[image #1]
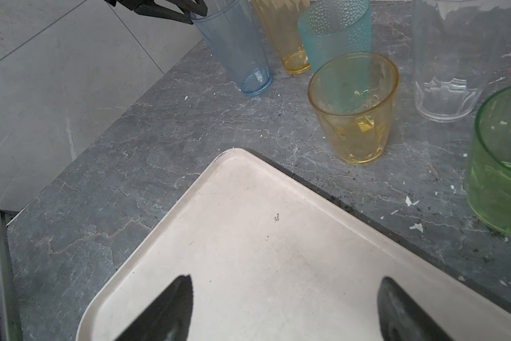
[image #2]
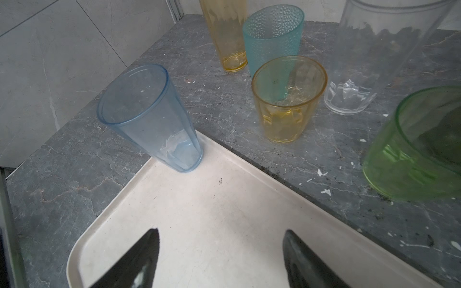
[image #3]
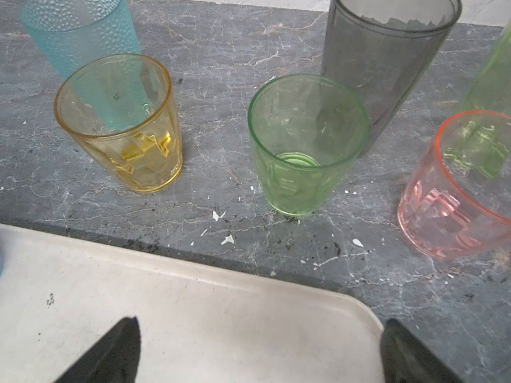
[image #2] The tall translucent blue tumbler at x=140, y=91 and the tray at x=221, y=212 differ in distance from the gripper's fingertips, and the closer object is the tray.
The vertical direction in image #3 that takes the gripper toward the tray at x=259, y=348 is down.
